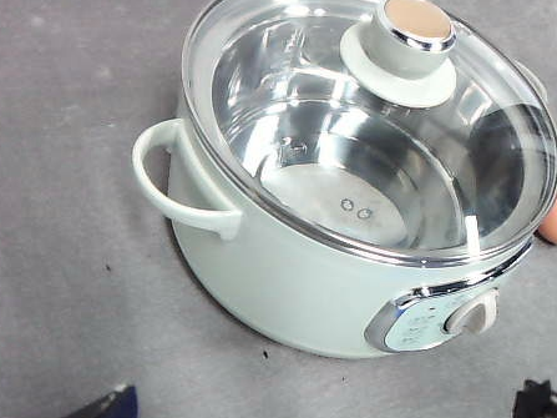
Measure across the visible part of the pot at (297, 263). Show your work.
Actual size ≈ 21.5 cm
Edge pixels: (182, 70), (513, 269)
Size in pixels = √((513 − 182)² + (269 − 70)²) = 386 px
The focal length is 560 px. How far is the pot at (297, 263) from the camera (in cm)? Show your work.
Distance from the camera = focal length × actual size / size in pixels = 560 × 21.5 / 386 = 31.2 cm
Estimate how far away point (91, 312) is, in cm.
37.2
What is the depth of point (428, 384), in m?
0.412
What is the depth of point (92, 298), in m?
0.377
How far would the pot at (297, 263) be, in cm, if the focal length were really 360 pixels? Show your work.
Distance from the camera = focal length × actual size / size in pixels = 360 × 21.5 / 386 = 20.1 cm
